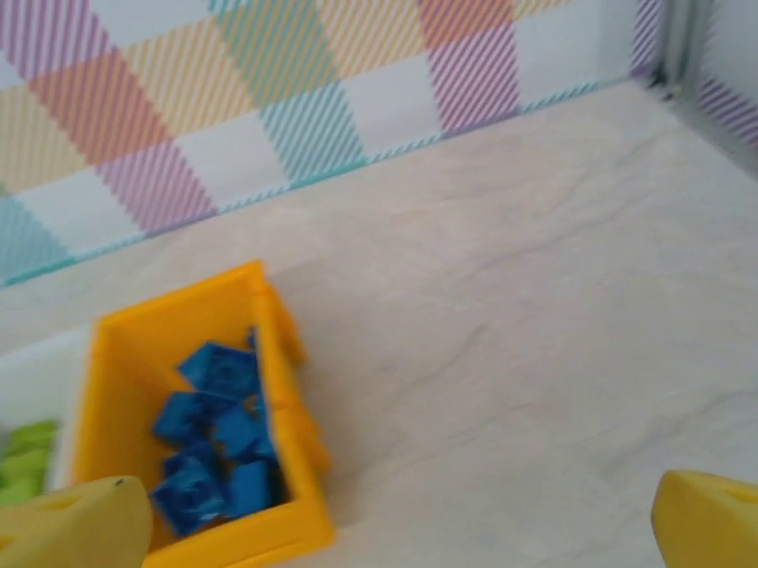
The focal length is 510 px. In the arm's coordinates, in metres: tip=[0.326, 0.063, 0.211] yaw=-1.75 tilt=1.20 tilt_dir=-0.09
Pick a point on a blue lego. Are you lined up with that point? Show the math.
Blue lego: pixel (221, 372)
Spot straight below the gripper: below the image
Offset right in the image ≈ -0.162 m
Offset up in the image ≈ 0.163 m
Image right, in the arm's axes = (cos(yaw), sin(yaw)) = (cos(-1.75), sin(-1.75)) = (-0.178, -0.984)
Image up, in the arm's axes = (-sin(yaw), cos(yaw)) = (0.984, -0.178)
Move = offset right · image right + offset up · image up = -0.162 · (-0.178, -0.984) + 0.163 · (0.984, -0.178) = (0.189, 0.130) m
Target = tip + move = (0.326, 0.063) + (0.189, 0.130) = (0.515, 0.193) m
Length of the move = √(0.189² + 0.130²) = 0.229 m
Lined up (within 0.02 m)? 0.229 ≥ 0.02, so no
